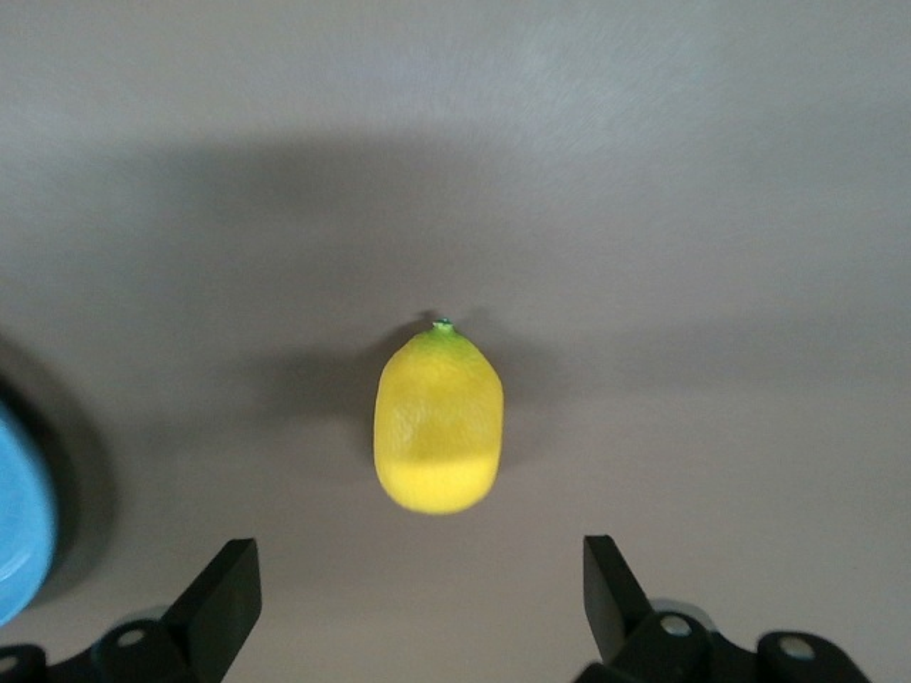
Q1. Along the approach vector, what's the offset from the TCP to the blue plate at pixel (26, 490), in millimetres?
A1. 125 millimetres

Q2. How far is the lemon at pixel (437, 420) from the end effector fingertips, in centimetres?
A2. 7.8 centimetres

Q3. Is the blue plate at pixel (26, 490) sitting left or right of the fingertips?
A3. left

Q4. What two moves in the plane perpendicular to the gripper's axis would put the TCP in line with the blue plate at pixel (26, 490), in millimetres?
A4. left by 218 millimetres, down by 32 millimetres

